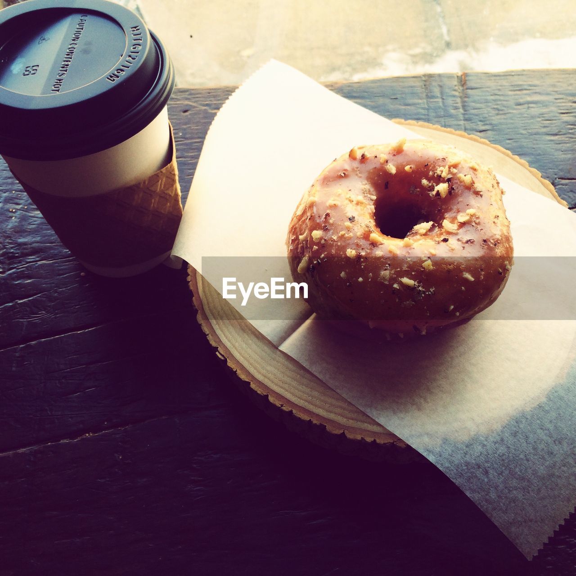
**Of the spot at (338, 108) and the cardboard cup sleeve near (117, 219), which sits deeper in the scene? Return JSON.**
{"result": "spot at (338, 108)"}

**Estimate the distance from the camera to the wooden serving board near (298, 381). Give it in inches. Return JSON.**
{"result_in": 15.4}

**Which would the camera see as farther away: the spot at (113, 332) or the spot at (460, 422)? Return JSON.**
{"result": "spot at (113, 332)"}

**What depth does the camera see the spot at (150, 485) at? Give it in inches. Return JSON.**
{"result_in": 15.8}

